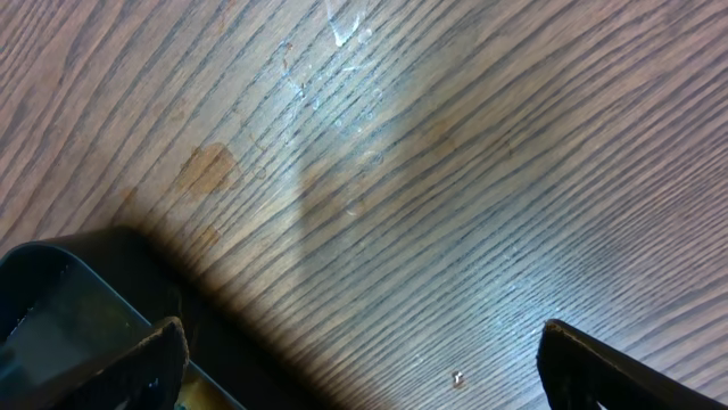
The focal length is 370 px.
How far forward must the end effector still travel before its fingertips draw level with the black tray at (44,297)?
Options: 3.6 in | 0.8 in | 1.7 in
3.6 in
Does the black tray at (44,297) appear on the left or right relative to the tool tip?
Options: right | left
left
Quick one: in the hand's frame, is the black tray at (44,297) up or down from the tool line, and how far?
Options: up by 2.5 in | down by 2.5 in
down by 2.5 in
